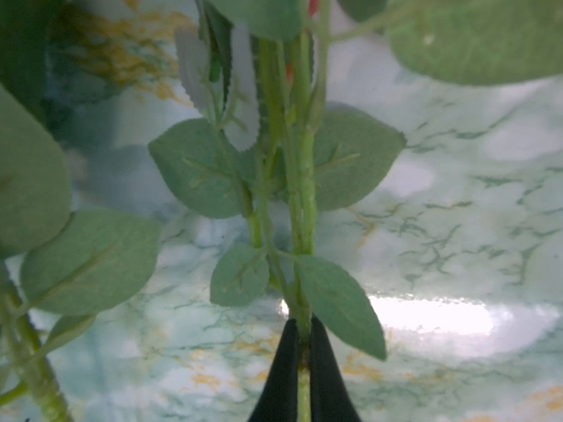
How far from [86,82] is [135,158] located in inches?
1.02

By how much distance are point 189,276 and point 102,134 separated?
5.7 centimetres

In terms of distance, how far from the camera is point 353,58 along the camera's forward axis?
65mm

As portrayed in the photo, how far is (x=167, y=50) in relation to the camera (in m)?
0.073

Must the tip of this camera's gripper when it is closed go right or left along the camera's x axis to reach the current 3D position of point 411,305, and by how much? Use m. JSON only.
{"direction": "right", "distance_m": 0.041}

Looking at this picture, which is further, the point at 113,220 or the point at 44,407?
the point at 44,407

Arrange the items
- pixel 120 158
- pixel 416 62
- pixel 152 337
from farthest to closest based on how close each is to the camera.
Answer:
pixel 152 337
pixel 120 158
pixel 416 62

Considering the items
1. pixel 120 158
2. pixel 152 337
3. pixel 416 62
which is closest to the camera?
pixel 416 62

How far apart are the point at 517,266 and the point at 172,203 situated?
124mm

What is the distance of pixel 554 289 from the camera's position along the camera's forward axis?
7.7cm

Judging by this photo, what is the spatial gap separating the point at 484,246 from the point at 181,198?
0.346 ft

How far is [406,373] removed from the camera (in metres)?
0.097

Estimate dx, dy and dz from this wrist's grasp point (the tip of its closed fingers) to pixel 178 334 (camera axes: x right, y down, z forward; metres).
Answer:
(-0.052, 0.005, 0.012)

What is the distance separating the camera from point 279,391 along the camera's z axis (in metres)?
0.060

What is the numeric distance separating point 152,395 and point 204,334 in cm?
4.8

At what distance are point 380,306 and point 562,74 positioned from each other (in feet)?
0.282

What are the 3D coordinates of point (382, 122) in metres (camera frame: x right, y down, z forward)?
(0.031, -0.026, 0.069)

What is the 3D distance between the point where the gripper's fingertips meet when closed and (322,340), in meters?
0.017

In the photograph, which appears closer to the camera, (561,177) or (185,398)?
(561,177)

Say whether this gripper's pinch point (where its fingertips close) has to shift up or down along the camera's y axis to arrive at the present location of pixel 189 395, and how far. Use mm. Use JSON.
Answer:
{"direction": "down", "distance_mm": 37}

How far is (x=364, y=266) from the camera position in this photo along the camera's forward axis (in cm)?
8.5

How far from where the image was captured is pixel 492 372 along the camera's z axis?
9.1 cm

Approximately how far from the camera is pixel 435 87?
6.4cm

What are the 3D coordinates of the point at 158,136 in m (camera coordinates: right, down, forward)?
(-0.041, -0.024, 0.081)

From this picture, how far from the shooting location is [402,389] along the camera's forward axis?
0.100 metres

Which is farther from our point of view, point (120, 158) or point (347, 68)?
point (120, 158)

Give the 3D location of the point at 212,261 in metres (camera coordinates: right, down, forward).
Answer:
(-0.026, 0.018, 0.095)
